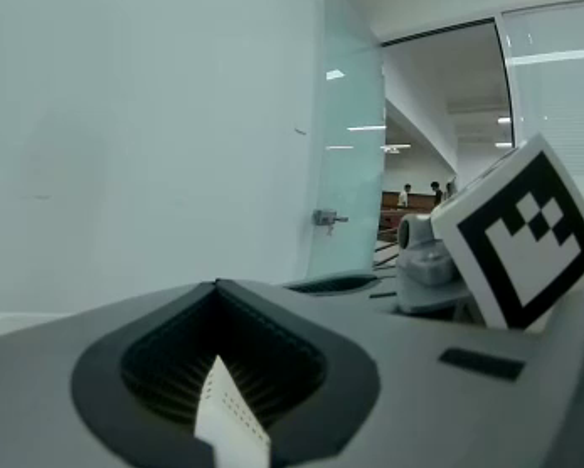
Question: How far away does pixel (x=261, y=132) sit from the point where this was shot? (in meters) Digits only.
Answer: 1.015

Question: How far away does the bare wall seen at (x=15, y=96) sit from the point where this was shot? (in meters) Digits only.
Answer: 0.324

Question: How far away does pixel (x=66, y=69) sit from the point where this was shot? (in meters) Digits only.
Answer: 0.398

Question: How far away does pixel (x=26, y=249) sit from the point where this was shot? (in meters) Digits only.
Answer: 0.462

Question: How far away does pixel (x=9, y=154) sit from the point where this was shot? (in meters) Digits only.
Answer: 0.361

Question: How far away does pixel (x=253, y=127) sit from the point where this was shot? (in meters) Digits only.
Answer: 0.972

